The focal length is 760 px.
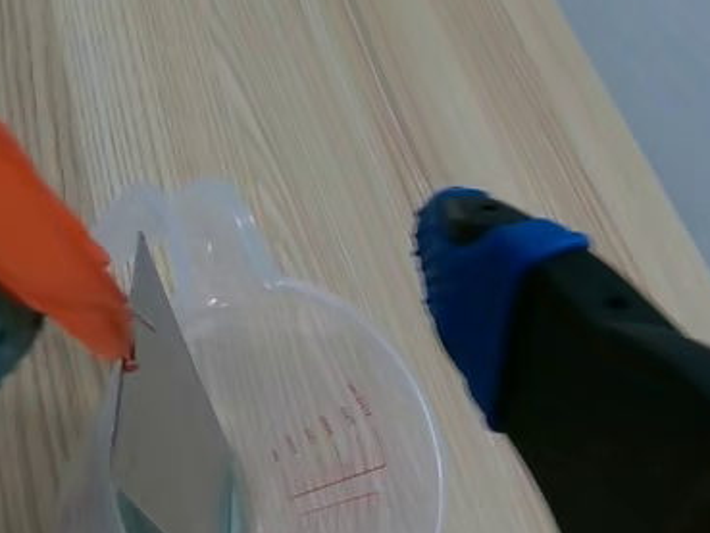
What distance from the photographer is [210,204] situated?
1.036 ft

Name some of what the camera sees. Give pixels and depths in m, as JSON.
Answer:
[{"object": "orange scrap", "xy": [18, 220], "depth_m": 0.096}]

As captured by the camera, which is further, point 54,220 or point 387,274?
point 387,274

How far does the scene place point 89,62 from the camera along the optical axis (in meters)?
0.31

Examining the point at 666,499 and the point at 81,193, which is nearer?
the point at 666,499

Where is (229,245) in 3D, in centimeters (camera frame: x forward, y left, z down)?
(31.3, 5.2, -0.9)

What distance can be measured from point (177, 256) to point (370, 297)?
9.2 cm

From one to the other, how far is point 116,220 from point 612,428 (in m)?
0.23

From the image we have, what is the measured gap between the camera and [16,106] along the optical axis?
285 millimetres

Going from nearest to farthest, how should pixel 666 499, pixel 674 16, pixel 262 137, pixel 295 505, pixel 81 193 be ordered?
pixel 666 499, pixel 295 505, pixel 81 193, pixel 262 137, pixel 674 16

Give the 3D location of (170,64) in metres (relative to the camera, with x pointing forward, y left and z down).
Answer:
(0.338, 0.086, -0.094)

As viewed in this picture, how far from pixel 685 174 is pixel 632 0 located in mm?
261

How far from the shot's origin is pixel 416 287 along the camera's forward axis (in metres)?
0.36

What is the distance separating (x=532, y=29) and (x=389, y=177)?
8.66 inches

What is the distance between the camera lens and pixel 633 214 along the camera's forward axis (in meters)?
0.49

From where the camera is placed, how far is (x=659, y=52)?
825mm

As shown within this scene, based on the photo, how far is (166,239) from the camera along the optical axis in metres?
0.29

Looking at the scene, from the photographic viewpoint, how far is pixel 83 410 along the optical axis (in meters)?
0.25
